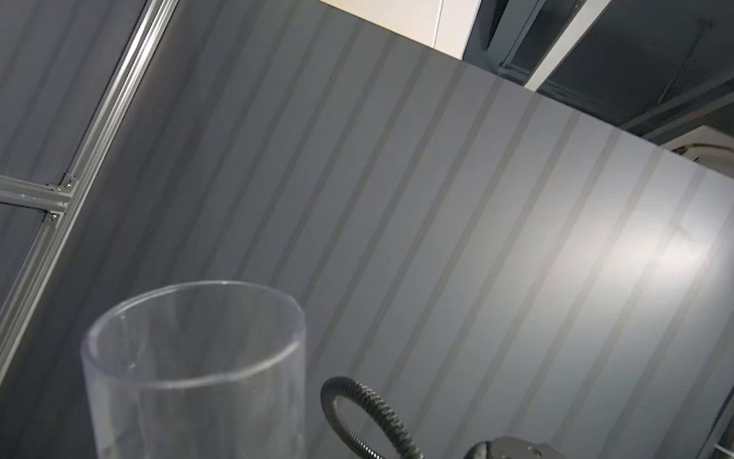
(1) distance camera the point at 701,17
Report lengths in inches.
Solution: 128 in.
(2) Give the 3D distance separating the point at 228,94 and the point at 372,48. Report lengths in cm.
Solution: 24 cm.
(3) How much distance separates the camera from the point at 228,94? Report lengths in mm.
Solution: 727 mm.
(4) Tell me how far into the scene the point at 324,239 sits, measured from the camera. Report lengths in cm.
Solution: 70 cm.
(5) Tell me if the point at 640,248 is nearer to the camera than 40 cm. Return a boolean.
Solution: False
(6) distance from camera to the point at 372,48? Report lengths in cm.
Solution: 72 cm.
